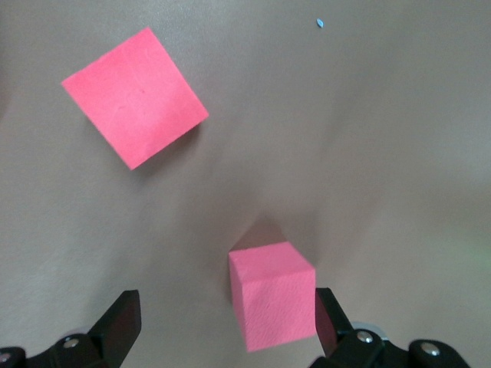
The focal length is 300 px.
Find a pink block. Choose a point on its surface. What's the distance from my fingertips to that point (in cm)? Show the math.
Where the fingertips would meet: at (227, 293), depth ≈ 16.4 cm
Pink block: at (132, 92), depth ≈ 17.5 cm
Forward = object depth - fingertip depth = 17.5 - 16.4 = 1.1 cm
Right of the fingertips ≈ -5.7 cm
Down from the fingertips ≈ -11.5 cm
Total distance = √(forward² + right² + down²) = √(1.1² + (-5.7)² + (-11.5)²) = 12.9 cm
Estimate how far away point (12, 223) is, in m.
0.22
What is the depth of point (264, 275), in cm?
22.6
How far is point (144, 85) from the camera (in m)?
0.18
